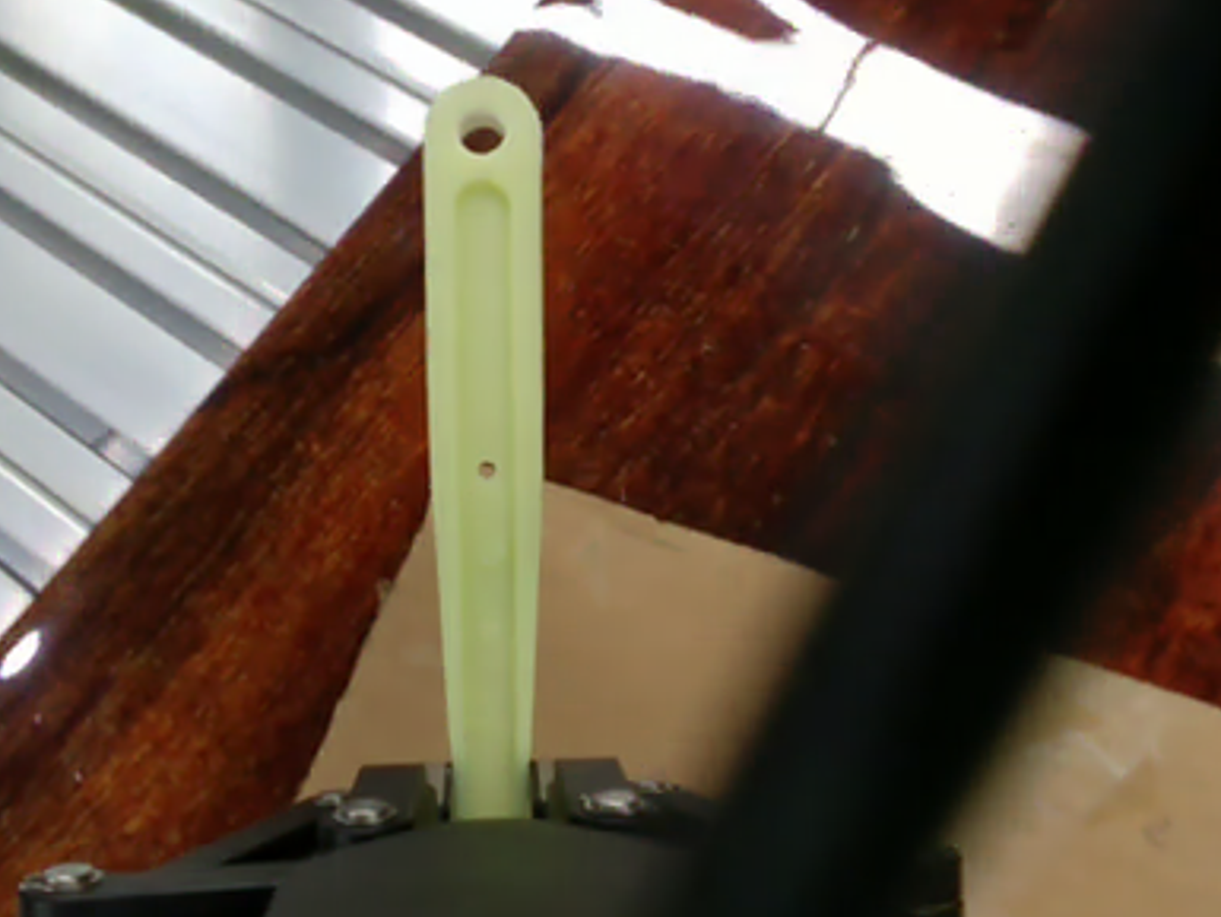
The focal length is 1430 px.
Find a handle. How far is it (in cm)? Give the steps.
Location: (486, 433)
Edges: (429, 448), (543, 448)
Span in the image = 543 - 429 = 114 px
Real span ~ 1.3 cm
Distance = focal length * real span / span in the image = 1430 * 1.3 / 114 = 16.3 cm
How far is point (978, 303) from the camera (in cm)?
37.2
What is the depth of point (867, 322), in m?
0.375
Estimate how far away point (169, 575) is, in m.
0.380
